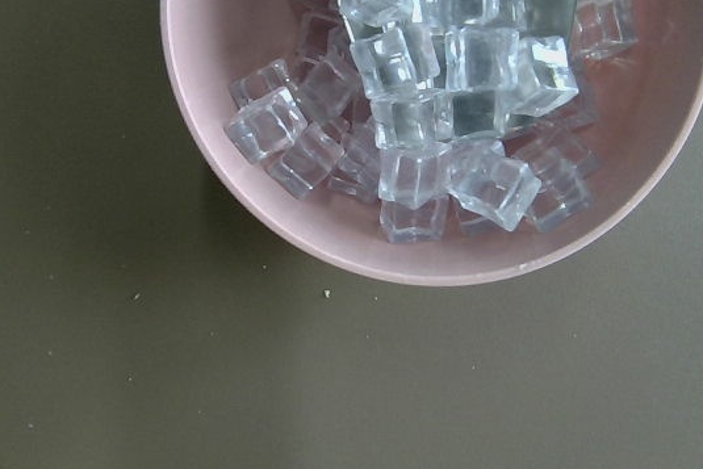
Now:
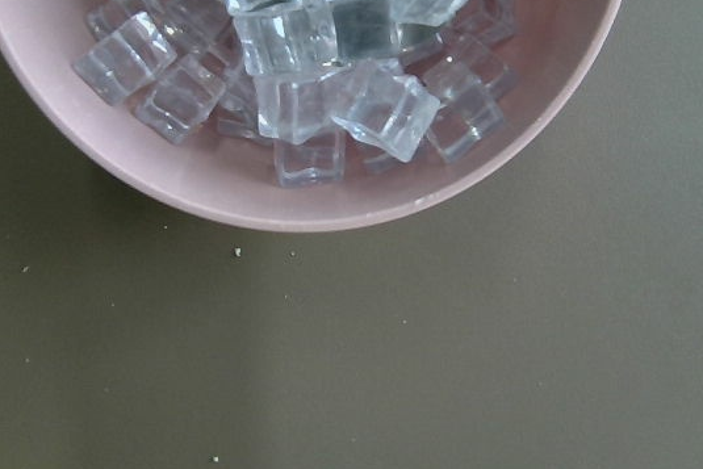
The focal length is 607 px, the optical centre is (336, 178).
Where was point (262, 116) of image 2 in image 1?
[382, 182]
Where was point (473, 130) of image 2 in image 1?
[562, 206]
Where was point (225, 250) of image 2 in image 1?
[316, 291]
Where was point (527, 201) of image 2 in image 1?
[590, 265]
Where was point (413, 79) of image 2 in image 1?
[525, 164]
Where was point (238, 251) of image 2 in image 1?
[327, 293]
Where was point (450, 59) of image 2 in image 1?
[539, 142]
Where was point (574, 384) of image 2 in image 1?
[625, 435]
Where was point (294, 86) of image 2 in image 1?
[419, 160]
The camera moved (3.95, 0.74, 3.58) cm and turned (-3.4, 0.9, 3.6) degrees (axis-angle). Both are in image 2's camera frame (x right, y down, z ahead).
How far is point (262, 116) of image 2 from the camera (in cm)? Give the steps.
Same point in image 1: (382, 182)
Lens distortion: small
Corrected for the turn = (382, 182) rotated by (3.4, -0.9, -3.6) degrees = (372, 143)
Shift in x = 372 − 262 = 110 px
Pixels from centre = 372 − 336 = 36 px
Depth = (focal length × move right − pixels from centre × move ahead) / shift = (607 × 3.95 − 36 × 3.58) / 110 = (2397.65 − 128.88) / 110 = 2268.77 / 110 = 20.6 cm
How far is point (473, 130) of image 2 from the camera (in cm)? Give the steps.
Same point in image 1: (562, 206)
Lens distortion: small
Corrected for the turn = (562, 206) rotated by (3.4, -0.9, -3.6) degrees = (551, 156)
Shift in x = 551 − 473 = 78 px
Pixels from centre = 551 − 336 = 215 px
Depth = (focal length × move right − pixels from centre × move ahead) / shift = (607 × 3.95 − 215 × 3.58) / 78 = (2397.65 − 769.7) / 78 = 1627.95 / 78 = 20.9 cm
